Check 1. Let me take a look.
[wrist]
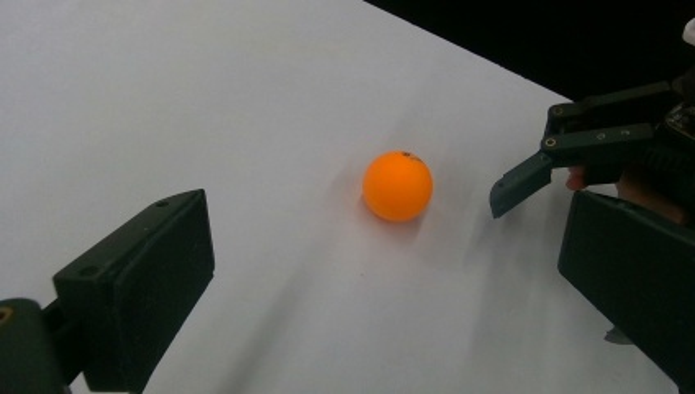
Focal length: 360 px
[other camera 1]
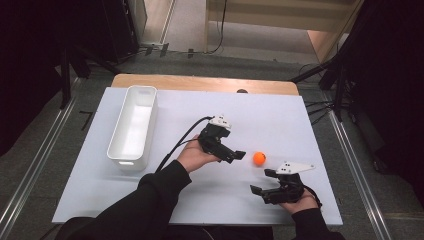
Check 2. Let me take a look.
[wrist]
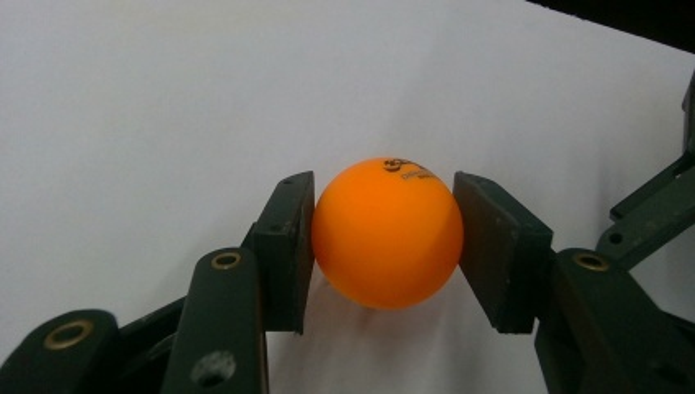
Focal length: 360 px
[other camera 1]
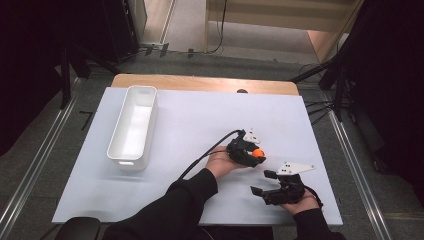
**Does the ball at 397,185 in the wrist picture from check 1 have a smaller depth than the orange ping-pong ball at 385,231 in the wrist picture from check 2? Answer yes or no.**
no

